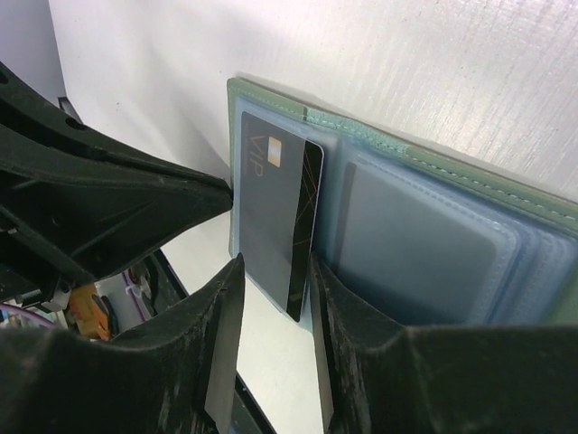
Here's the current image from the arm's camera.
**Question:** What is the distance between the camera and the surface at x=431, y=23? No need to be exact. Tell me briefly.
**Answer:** Estimated at 4 inches.

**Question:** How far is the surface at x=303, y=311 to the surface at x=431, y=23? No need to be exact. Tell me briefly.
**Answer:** 5 inches or so.

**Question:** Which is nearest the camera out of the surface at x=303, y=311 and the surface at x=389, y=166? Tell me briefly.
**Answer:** Closer: the surface at x=389, y=166

